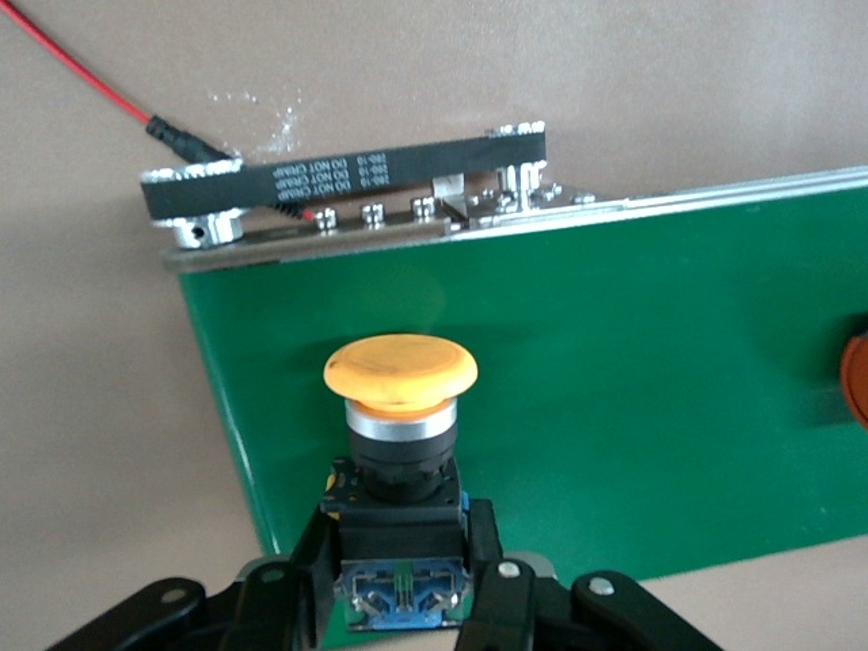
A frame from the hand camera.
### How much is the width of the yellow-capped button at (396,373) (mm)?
38 millimeters

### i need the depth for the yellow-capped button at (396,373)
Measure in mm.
127 millimeters

